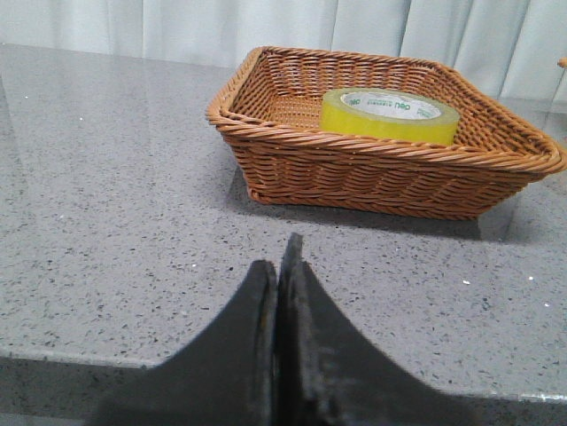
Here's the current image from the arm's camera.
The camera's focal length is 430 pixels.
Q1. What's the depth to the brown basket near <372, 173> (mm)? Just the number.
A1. 282

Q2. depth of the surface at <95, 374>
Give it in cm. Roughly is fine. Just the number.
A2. 18

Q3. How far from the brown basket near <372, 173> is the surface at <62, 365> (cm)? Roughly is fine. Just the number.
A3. 20

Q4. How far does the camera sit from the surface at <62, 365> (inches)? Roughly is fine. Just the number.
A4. 7

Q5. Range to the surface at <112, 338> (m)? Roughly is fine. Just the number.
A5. 0.19

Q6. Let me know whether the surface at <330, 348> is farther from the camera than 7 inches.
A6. nope

